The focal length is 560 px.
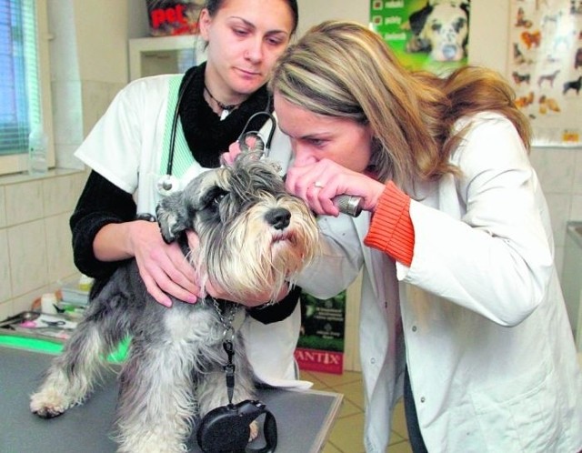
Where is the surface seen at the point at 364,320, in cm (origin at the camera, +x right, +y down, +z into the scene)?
(19, 24, 141)

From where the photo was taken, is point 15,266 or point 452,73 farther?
point 15,266

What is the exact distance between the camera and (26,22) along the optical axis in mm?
2633

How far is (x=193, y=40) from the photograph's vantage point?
123 inches

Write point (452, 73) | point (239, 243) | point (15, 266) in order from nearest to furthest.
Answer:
1. point (239, 243)
2. point (452, 73)
3. point (15, 266)

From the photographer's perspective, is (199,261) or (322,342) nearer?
(199,261)

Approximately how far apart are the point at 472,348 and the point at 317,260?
0.40m

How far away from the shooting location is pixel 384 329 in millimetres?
1372

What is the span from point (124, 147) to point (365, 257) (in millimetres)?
645

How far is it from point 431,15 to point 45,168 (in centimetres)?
227

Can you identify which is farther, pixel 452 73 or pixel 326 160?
pixel 452 73

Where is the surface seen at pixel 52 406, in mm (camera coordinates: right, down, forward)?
(-549, 413, 1276)

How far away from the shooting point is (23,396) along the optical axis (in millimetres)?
1360

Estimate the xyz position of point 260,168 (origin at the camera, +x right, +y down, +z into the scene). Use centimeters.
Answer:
(-6, -12, 115)

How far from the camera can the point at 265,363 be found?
4.59 feet

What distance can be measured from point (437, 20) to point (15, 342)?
2711mm

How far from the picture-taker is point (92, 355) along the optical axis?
1.37 metres

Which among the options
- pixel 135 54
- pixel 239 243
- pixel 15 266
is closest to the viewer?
pixel 239 243

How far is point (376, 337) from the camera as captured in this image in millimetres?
1383

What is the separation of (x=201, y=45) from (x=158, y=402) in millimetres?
1271

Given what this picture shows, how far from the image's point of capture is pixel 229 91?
4.66 ft

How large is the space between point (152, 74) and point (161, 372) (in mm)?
2586

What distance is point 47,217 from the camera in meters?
2.65
